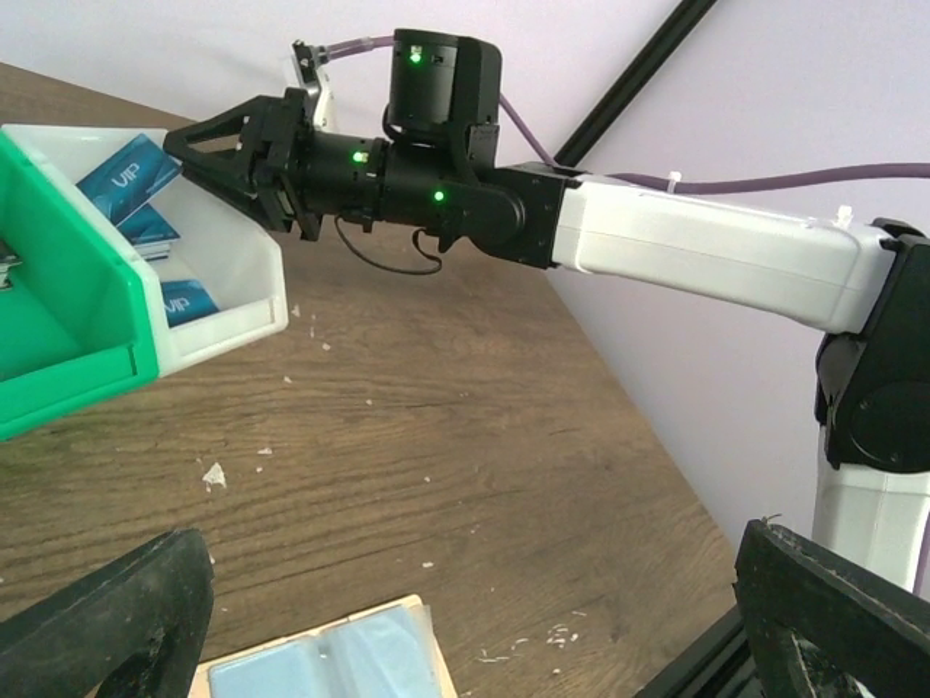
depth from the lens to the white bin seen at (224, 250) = 459 mm
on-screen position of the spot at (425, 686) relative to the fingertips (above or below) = below
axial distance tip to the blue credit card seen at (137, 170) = 359 mm
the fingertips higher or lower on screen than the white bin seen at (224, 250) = lower
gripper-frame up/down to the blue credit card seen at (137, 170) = up 20 mm
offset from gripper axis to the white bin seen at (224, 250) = left 200 mm / down 46 mm
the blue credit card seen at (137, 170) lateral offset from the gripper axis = left 245 mm
